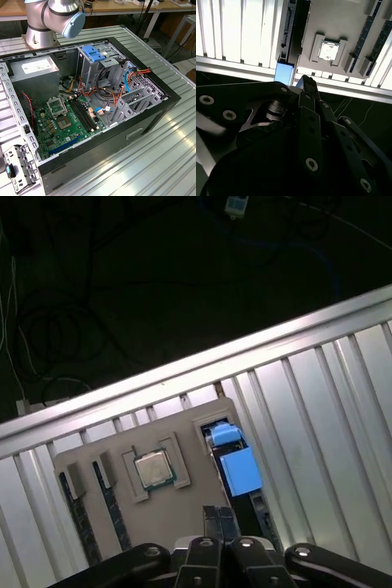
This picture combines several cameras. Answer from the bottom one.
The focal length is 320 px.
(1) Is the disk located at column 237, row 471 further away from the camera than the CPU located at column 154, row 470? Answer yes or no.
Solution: no
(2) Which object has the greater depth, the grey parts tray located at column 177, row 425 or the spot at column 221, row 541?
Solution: the grey parts tray located at column 177, row 425
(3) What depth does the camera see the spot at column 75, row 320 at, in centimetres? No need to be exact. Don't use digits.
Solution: one hundred twenty-one centimetres
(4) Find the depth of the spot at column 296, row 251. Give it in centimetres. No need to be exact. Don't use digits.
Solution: one hundred nineteen centimetres
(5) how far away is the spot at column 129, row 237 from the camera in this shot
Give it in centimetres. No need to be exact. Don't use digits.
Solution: one hundred twenty centimetres
